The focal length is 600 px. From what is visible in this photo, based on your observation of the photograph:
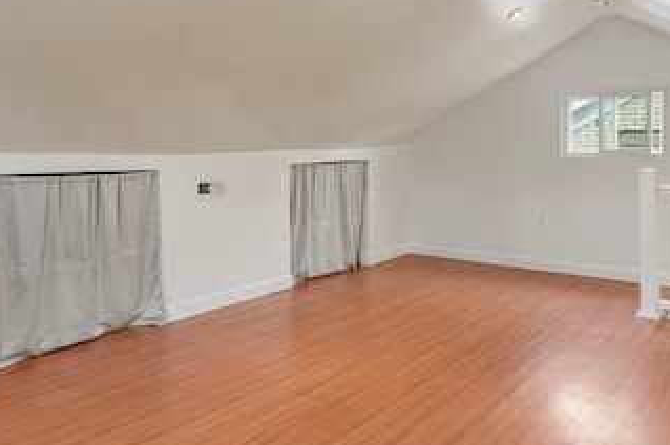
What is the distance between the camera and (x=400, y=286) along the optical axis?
18.4ft

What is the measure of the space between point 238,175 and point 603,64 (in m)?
3.66

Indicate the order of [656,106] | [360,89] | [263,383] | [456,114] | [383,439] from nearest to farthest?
1. [383,439]
2. [263,383]
3. [360,89]
4. [656,106]
5. [456,114]

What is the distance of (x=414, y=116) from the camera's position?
6.07 metres

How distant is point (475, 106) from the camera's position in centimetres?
651

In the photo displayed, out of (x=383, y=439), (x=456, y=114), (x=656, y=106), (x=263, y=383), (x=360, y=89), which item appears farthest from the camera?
(x=456, y=114)

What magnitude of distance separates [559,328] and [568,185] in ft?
7.04

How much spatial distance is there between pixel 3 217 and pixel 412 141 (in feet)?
15.0

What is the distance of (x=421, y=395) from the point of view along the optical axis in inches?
129

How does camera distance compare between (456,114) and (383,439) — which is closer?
(383,439)

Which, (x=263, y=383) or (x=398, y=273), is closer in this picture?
(x=263, y=383)

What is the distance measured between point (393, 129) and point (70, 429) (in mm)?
4228

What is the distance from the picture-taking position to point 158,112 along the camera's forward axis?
3721mm

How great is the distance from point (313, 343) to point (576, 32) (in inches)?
159

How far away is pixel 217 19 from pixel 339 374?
2084 mm

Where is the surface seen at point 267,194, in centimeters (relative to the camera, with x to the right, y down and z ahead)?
(-59, -27, 523)

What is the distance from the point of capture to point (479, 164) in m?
6.57

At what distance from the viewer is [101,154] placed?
396cm

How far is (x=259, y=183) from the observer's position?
514 centimetres

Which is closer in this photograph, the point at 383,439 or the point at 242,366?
the point at 383,439

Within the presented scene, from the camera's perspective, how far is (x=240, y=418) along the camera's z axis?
9.80 feet

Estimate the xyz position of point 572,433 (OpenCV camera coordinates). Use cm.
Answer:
(105, 92, 286)

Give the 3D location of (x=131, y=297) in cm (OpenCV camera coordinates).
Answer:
(-143, 50, 427)
